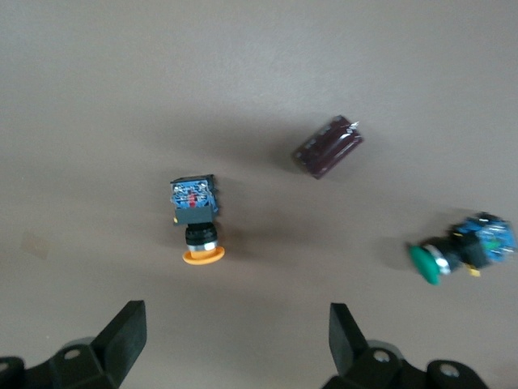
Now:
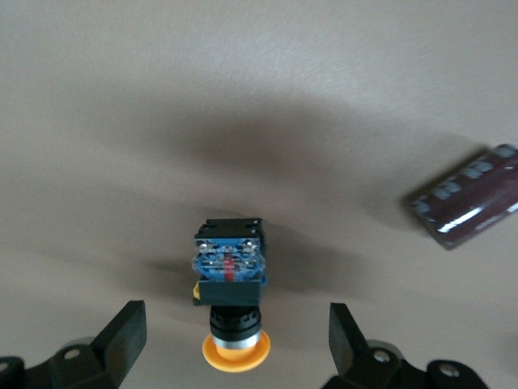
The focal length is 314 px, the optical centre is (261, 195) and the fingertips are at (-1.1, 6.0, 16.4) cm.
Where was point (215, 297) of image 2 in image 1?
[185, 218]
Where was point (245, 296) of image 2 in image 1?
[203, 216]
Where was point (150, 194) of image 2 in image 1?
[145, 164]
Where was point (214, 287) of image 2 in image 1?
[184, 212]
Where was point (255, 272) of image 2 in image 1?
[207, 201]
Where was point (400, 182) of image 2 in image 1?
[290, 143]
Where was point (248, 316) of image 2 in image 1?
[206, 230]
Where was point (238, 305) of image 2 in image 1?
[199, 223]
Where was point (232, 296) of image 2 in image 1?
[195, 216]
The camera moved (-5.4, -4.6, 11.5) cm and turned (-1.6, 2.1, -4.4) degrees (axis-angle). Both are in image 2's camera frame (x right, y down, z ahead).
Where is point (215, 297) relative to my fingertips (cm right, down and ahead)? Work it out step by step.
In image 1: (185, 218)
Lens distortion: small
Without the rotation = (185, 218) rotated by (1.6, -2.1, 4.4) degrees = (172, 203)
Shift in y = 203 − 297 = -94 px
Pixels from centre = 203 − 195 = 8 px
Depth = (focal length × move down − pixels from centre × move ahead) ÷ shift = (314 × (-4.6) − 8 × 11.5) ÷ (-94) = (-1444.4 − 92) ÷ (-94) = -1536.4 ÷ (-94) = 16.3 cm
Right of the camera = (x − centre x) × depth ÷ focal length = (215 − 261) × 16.3 ÷ 314 = -2.4 cm
Down from the camera = (y − centre y) × depth ÷ focal length = (297 − 195) × 16.3 ÷ 314 = 5.3 cm
From the fingertips = (right, down, depth) − fingertips = (-2.4, 5.3, 16.3) − (-1.1, 6.0, 16.4) = (-1.3, -0.7, -0.1) cm
Between the fingers? yes
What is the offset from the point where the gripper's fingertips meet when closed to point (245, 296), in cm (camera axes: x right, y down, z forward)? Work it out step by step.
In image 1: (203, 216)
Lens distortion: small
Without the rotation = (203, 216) rotated by (1.6, -2.1, 4.4) degrees = (190, 202)
Shift in y = 202 − 296 = -94 px
Pixels from centre = 202 − 195 = 7 px
Depth = (focal length × move down − pixels from centre × move ahead) ÷ shift = (314 × (-4.6) − 7 × 11.5) ÷ (-94) = (-1444.4 − 80.5) ÷ (-94) = -1524.9 ÷ (-94) = 16.2 cm
Right of the camera = (x − centre x) × depth ÷ focal length = (245 − 261) × 16.2 ÷ 314 = -0.8 cm
Down from the camera = (y − centre y) × depth ÷ focal length = (296 − 195) × 16.2 ÷ 314 = 5.2 cm
From the fingertips = (right, down, depth) − fingertips = (-0.8, 5.2, 16.2) − (-1.1, 6.0, 16.4) = (0.3, -0.8, -0.2) cm
Between the fingers? yes
